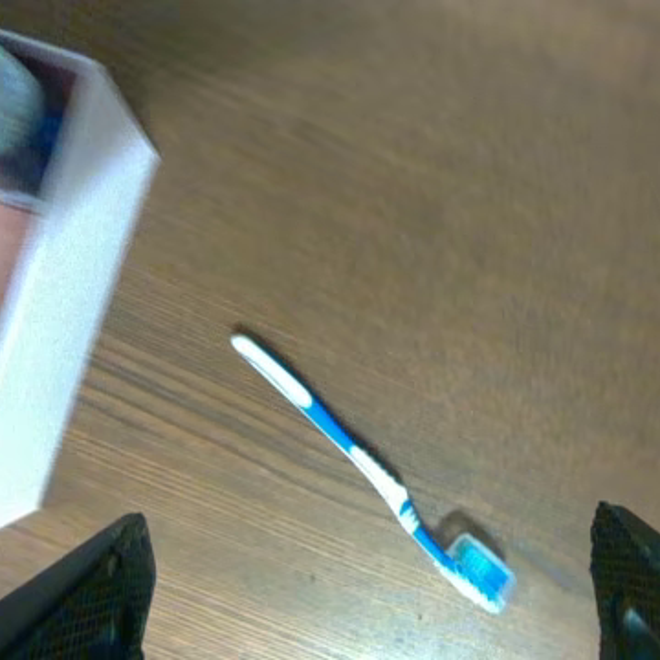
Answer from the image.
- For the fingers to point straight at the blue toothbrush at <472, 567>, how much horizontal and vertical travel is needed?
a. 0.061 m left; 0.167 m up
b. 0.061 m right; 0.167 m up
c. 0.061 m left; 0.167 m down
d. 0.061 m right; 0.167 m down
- d
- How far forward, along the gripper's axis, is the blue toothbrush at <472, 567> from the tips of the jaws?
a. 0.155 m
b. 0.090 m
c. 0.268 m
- a
